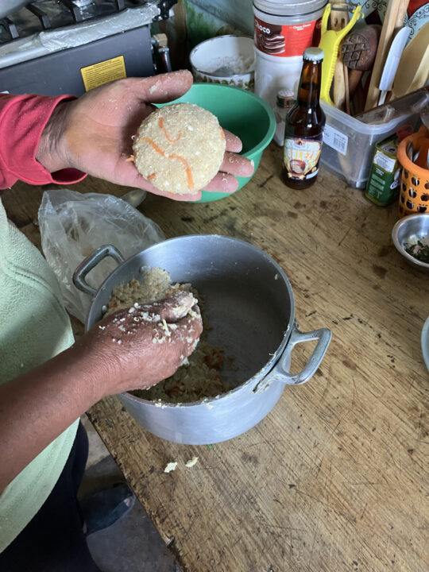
please estimate depth for the spot at pixel (x=300, y=253)
Report lengths in mm. Reply in plain English.
Answer: The distance from the camera to the spot at pixel (x=300, y=253) comes out to 771mm.
i need the depth for the clear plastic container
Report lengths in mm. Reply in plain English.
Answer: The camera is separated from the clear plastic container by 788mm.
In this picture, how far from the camera is the small dark bottle located at (x=304, y=125), in mm? Reply in plain English.
Answer: Along the camera's viewing axis, the small dark bottle located at (x=304, y=125) is 781mm out.
Report the depth value at the crumpled plastic bag located at (x=90, y=233). Report lengths in mm. Reply in plain English.
Answer: The depth of the crumpled plastic bag located at (x=90, y=233) is 770mm.
Could you tell me how far apart the green plastic bowl located at (x=235, y=121) and the clear plastic container located at (x=361, y=138) really are, in mm? Reply in plain English.
Answer: Measured in 3D, the distance from the green plastic bowl located at (x=235, y=121) to the clear plastic container located at (x=361, y=138) is 198mm.
Does the spot at pixel (x=365, y=171) appear closer to the camera than the spot at pixel (x=248, y=311) in this picture? (Y/N)
Answer: N
distance camera the green plastic bowl located at (x=235, y=121)
Report lengths in mm. Reply in plain English.
Answer: From the lens, the green plastic bowl located at (x=235, y=121) is about 880mm away.
